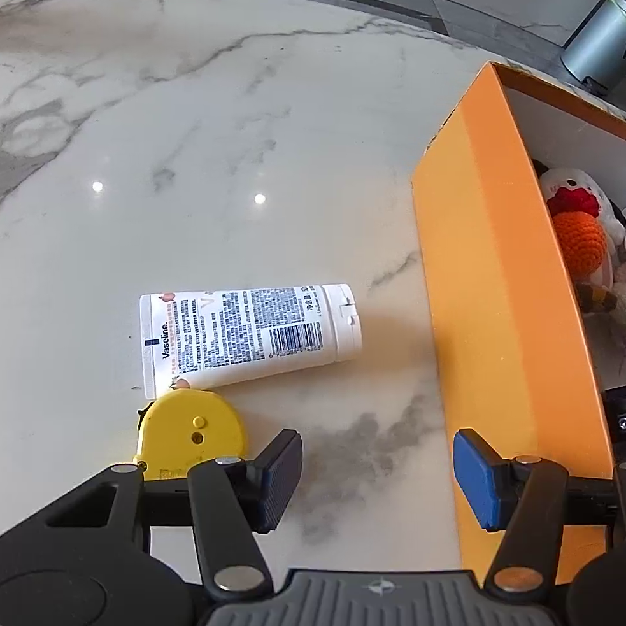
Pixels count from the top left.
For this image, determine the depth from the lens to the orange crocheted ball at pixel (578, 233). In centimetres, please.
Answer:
Roughly 25 centimetres.
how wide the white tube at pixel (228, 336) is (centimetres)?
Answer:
My estimate is 5 centimetres.
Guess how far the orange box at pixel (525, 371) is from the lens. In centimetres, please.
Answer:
Maybe 21 centimetres.
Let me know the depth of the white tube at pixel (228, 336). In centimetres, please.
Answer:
23 centimetres, roughly.
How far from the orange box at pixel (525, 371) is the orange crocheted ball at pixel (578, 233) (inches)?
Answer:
It's about 4 inches.
